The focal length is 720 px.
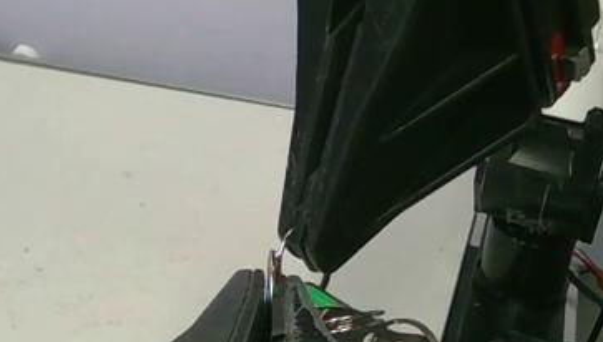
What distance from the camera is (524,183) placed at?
1.487 ft

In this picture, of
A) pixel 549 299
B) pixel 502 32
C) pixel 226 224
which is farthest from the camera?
pixel 226 224

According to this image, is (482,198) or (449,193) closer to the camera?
(482,198)

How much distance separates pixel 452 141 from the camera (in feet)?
0.68

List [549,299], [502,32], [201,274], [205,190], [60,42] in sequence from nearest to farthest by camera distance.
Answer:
[502,32]
[549,299]
[201,274]
[205,190]
[60,42]

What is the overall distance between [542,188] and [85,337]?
32.3 cm

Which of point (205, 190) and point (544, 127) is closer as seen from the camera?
point (544, 127)

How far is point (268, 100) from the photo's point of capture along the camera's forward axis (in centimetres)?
82.9

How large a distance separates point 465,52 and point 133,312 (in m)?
0.39

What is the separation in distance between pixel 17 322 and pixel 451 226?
14.02 inches

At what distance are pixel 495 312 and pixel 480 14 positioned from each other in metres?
0.36

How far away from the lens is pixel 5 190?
0.66 m

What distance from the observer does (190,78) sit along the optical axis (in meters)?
0.92

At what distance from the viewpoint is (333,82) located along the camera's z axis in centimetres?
19.2

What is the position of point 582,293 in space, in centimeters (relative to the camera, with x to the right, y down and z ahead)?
(21.1, 9.2, 53.7)

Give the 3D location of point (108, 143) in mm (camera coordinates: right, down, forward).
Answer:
(-196, -27, 732)

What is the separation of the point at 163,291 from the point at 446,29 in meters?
0.40

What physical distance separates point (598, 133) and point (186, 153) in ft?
1.33

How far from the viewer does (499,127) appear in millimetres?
207

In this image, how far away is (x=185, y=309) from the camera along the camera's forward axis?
1.716ft

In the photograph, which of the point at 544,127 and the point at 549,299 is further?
the point at 549,299

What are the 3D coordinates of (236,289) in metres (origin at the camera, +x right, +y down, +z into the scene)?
(-0.012, 0.022, 0.131)

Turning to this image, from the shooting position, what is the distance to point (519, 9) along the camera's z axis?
187mm
